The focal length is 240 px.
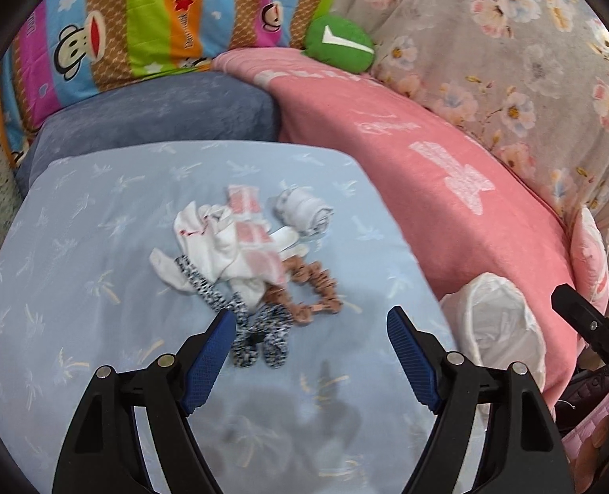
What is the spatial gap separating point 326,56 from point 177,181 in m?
1.01

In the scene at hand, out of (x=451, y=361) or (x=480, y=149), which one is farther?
(x=480, y=149)

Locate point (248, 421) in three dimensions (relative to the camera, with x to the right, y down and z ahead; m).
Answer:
(-0.047, 0.143, 0.159)

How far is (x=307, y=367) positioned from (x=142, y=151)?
0.41m

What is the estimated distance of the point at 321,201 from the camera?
0.28 meters

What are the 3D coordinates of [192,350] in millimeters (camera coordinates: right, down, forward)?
(-42, 38, 78)

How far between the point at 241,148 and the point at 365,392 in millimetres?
395

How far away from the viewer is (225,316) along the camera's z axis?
105mm

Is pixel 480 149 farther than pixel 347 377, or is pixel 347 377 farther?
pixel 480 149

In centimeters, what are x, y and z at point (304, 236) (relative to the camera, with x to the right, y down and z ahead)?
(0.0, -1.2, 29.7)

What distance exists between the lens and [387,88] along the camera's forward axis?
2.930 ft

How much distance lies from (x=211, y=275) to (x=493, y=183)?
2.365ft

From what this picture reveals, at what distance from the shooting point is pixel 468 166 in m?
0.53

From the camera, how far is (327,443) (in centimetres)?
15.9

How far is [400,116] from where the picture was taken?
616 millimetres

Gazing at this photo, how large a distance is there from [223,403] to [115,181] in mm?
334

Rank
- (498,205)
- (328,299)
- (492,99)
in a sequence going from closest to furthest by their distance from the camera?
(328,299), (498,205), (492,99)

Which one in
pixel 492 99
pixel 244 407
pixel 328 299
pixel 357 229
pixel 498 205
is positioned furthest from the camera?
pixel 492 99

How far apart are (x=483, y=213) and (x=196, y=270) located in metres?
0.51

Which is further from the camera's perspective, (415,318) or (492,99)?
(492,99)

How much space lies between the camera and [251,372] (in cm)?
18.7

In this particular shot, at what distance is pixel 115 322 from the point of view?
0.570 feet

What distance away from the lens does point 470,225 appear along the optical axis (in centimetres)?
36.6
